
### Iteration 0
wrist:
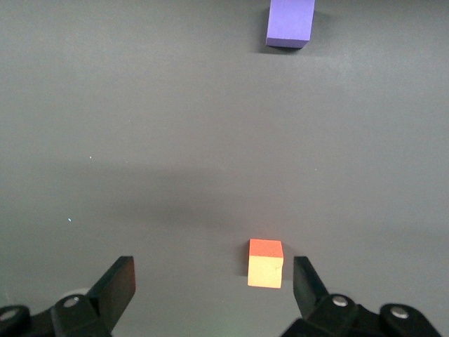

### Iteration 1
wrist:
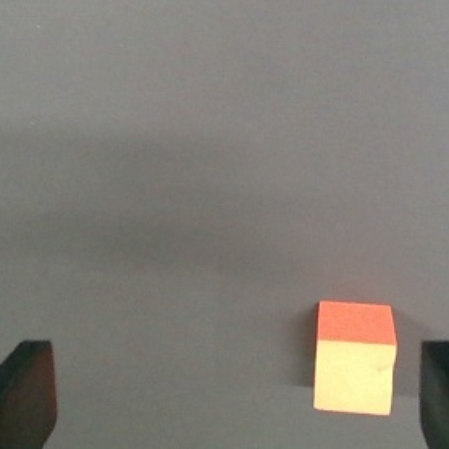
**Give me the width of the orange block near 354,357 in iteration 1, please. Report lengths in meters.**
0.059

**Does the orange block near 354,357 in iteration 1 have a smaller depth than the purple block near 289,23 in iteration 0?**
no

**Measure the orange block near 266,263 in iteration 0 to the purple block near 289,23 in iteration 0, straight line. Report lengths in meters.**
0.379

